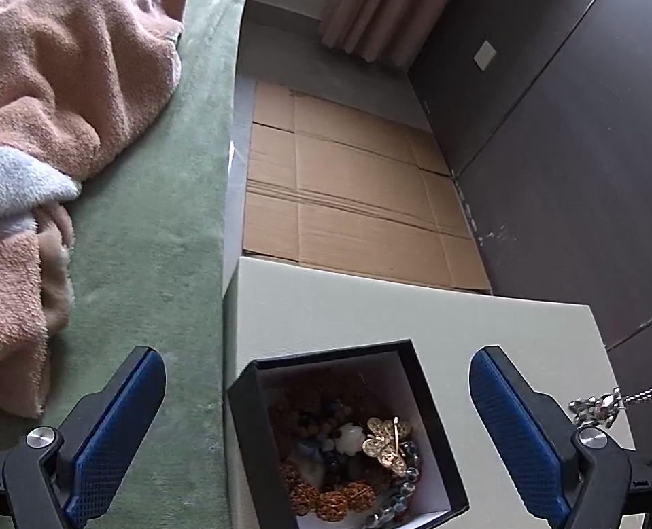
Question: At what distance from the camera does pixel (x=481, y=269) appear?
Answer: About 44.9 inches.

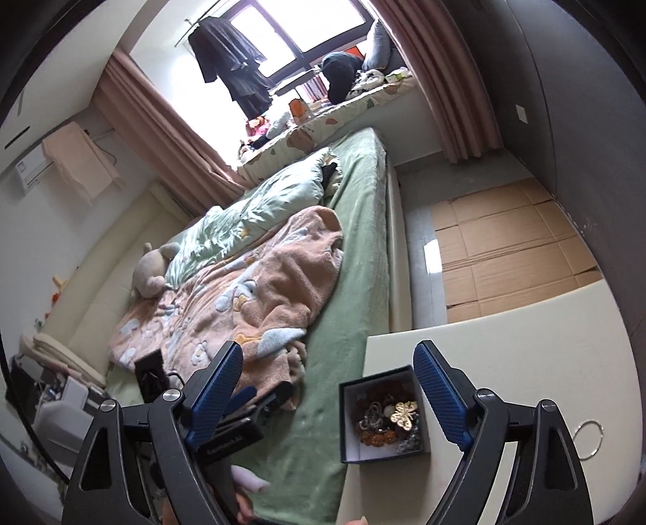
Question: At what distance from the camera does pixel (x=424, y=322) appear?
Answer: About 33.9 inches.

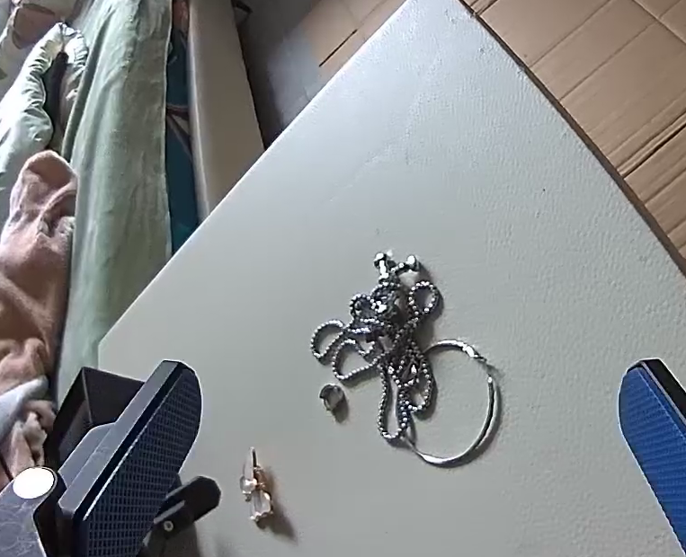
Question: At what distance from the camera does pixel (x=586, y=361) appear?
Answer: About 7.0 inches.

